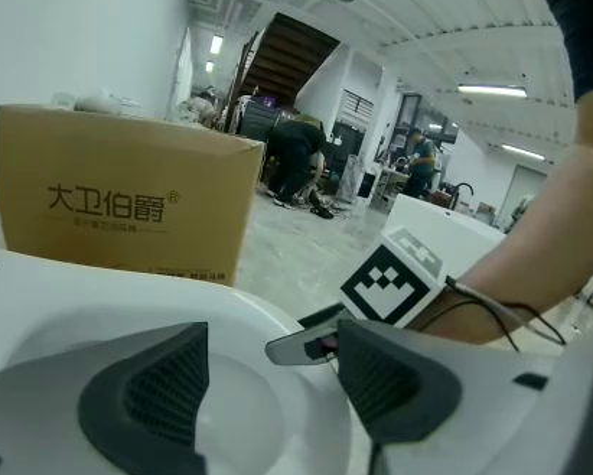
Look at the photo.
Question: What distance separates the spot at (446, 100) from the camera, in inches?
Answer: 148.1 in

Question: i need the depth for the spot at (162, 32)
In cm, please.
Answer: 140.9 cm

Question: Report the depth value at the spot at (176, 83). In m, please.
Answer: 3.023 m

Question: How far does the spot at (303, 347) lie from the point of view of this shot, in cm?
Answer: 20.6 cm

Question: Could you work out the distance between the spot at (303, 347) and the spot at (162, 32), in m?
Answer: 2.882 m

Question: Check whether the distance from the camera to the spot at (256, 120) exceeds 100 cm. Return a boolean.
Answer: true

